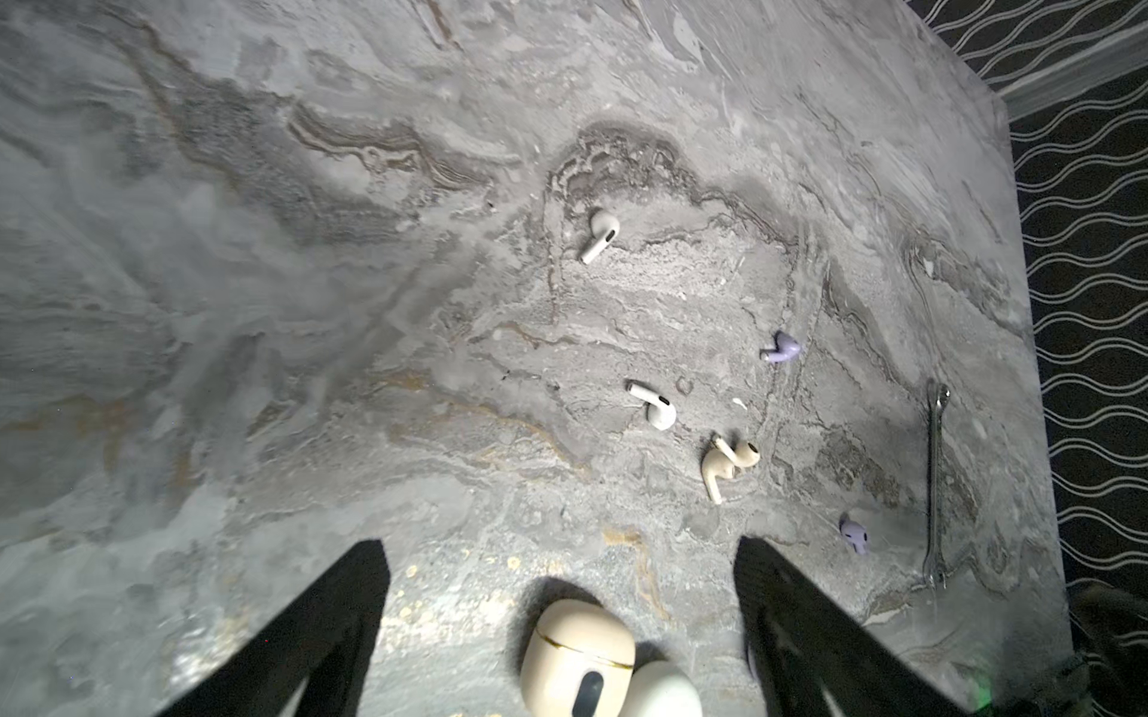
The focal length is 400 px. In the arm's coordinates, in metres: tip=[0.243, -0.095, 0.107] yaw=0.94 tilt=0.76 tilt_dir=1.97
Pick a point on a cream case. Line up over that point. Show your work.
Cream case: at (577, 658)
Going straight down, the gripper lands at: (461, 490)
Error right in the image ≈ 0.049 m
Error up in the image ≈ -0.067 m
Image right, in the arm's axes = (cos(yaw), sin(yaw)) = (cos(0.94), sin(0.94)) = (0.590, 0.808)
Image up, in the arm's axes = (-sin(yaw), cos(yaw)) = (-0.808, 0.590)
Move = error right · image right + error up · image up = 0.049 · (0.590, 0.808) + (-0.067) · (-0.808, 0.590) = (0.083, 0.000) m
Target = tip + move = (0.243, -0.095) + (0.083, 0.000) = (0.326, -0.095) m
Distance to move = √(0.083² + 0.000²) = 0.083 m
Lined up before moving (within 0.02 m)? 0.083 ≥ 0.02, so no
